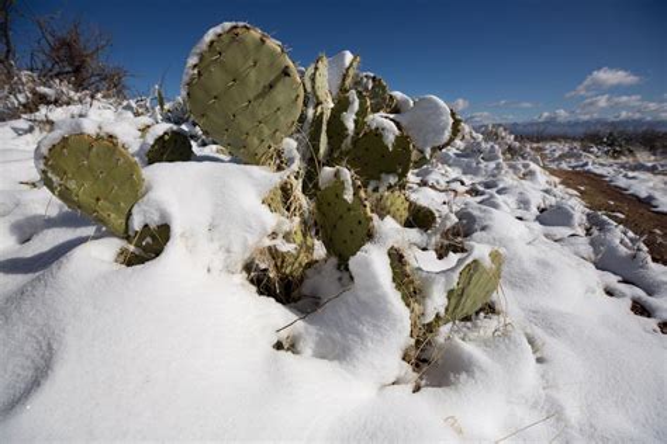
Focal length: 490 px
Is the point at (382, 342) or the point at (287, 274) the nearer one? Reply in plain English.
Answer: Of the point at (382, 342) and the point at (287, 274), the shallower in depth is the point at (382, 342).
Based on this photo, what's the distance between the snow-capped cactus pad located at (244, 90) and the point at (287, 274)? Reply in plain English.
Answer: The distance of the snow-capped cactus pad located at (244, 90) from the point at (287, 274) is about 33.7 cm.
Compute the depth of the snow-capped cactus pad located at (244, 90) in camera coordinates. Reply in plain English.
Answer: Measured from the camera, the snow-capped cactus pad located at (244, 90) is 86.6 cm away.
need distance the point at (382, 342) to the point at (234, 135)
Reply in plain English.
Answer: As the crow flies, the point at (382, 342) to the point at (234, 135) is 45.7 cm.
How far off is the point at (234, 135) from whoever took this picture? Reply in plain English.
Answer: The camera is separated from the point at (234, 135) by 91.3 cm.
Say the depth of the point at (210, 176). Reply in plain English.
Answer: From the lens, the point at (210, 176) is about 86.9 cm away.
